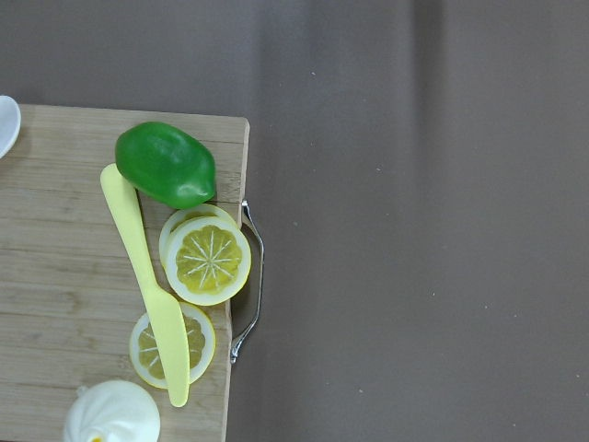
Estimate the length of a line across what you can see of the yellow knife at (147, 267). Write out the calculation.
Actual size ≈ 16.9 cm
Edge pixels: (114, 164), (188, 394)
Size in pixels = sqrt((188 - 114)^2 + (394 - 164)^2) = 242 px
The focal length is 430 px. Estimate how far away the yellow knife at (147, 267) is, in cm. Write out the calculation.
Distance = focal length * actual size / size in pixels = 430 * 16.9 / 242 = 30.0 cm
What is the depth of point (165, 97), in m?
0.335
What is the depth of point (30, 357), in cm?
29.7
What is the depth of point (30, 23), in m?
0.343
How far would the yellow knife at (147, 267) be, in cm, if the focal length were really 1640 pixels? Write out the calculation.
Distance = focal length * actual size / size in pixels = 1640 * 16.9 / 242 = 114.5 cm
